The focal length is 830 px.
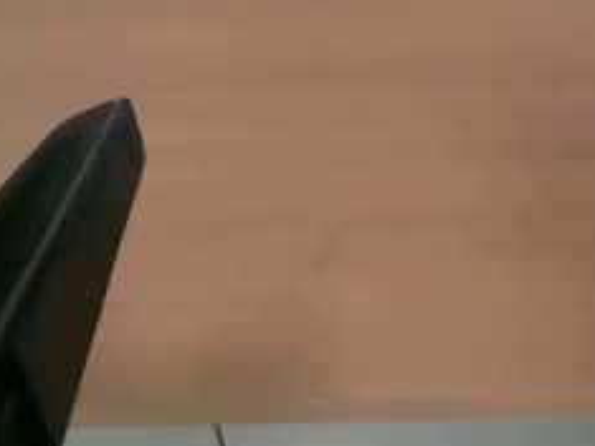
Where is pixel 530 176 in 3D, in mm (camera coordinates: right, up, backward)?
(128, 26, -435)

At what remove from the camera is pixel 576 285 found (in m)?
0.380

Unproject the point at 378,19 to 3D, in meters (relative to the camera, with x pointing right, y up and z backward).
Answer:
(0.058, 0.143, -0.562)

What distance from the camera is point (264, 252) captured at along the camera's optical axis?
414 mm

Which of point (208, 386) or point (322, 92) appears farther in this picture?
point (322, 92)

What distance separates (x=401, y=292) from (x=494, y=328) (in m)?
0.047

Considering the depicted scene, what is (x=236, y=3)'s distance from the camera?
59.0cm

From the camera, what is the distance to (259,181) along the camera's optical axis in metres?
0.452

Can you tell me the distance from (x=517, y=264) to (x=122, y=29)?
0.334 metres

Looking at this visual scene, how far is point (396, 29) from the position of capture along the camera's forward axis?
552 millimetres

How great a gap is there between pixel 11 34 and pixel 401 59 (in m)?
0.274

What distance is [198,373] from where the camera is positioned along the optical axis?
36.6 centimetres

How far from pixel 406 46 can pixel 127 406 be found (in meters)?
0.297

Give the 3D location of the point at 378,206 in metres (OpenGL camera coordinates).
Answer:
(0.044, 0.009, -0.429)

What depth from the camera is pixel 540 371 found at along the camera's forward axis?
13.75 inches

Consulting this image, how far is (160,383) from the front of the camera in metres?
0.364

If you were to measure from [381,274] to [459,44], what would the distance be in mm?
208

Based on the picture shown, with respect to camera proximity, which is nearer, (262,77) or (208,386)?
(208,386)

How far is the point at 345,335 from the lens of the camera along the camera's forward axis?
37.3 cm

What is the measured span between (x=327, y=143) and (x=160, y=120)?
0.342 feet
